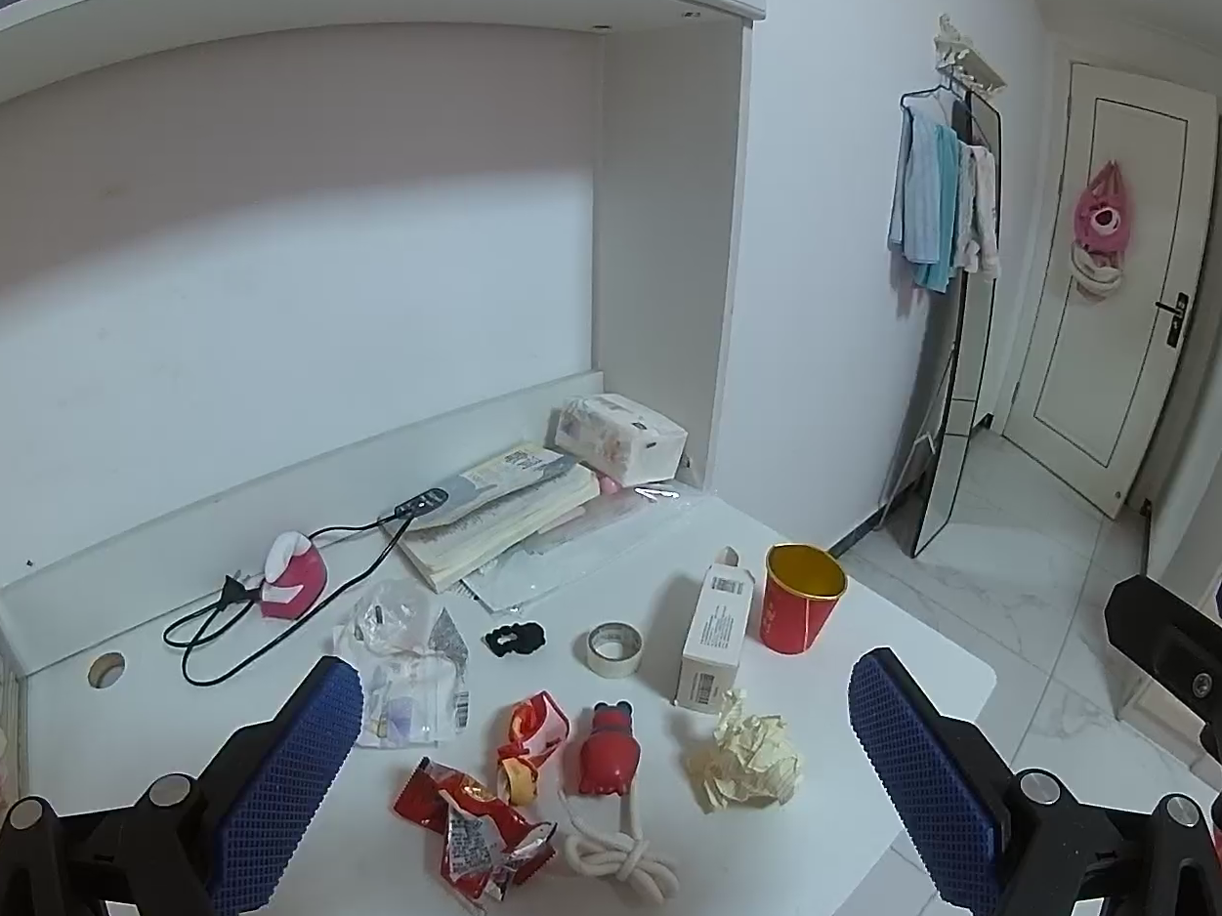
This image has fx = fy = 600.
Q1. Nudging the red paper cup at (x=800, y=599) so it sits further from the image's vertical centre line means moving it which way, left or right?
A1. Right.

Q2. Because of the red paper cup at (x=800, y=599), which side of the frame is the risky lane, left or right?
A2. Right.

